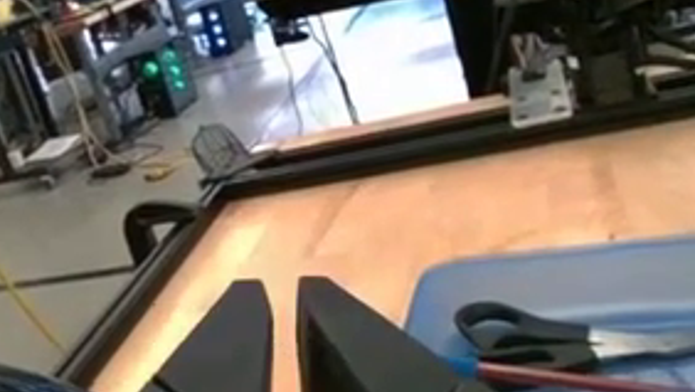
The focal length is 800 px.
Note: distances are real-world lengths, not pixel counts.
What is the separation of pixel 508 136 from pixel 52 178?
12.706 feet

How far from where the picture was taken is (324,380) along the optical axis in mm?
91

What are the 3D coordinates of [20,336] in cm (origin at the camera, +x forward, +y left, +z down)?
(258.0, 110.4, 48.1)

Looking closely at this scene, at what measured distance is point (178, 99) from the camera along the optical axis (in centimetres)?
437.4

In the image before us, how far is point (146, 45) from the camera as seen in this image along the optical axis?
4.287 metres

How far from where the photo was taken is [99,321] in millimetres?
592

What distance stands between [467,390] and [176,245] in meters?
0.645

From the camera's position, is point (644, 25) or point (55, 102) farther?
point (55, 102)

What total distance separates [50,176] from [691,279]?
13.802ft

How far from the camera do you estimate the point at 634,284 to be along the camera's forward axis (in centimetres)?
44.8

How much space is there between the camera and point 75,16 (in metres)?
4.077

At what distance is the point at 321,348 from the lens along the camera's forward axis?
0.300 feet

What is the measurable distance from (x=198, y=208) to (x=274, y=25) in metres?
0.631

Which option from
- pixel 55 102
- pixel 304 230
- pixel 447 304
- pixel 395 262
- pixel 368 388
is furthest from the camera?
pixel 55 102

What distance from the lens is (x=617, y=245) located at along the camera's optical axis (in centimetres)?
45.5

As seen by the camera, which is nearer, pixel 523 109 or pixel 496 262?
pixel 496 262

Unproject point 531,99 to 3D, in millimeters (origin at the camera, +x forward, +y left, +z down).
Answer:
(762, -161, -88)

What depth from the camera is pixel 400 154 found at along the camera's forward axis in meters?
0.766

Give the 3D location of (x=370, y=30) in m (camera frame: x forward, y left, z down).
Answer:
(3.751, -0.095, -0.765)

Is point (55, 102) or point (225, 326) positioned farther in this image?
point (55, 102)

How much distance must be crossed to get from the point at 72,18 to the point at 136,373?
3914mm

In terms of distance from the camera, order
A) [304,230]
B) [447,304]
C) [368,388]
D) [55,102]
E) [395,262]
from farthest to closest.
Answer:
[55,102]
[304,230]
[395,262]
[447,304]
[368,388]

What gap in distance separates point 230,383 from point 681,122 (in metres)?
0.684
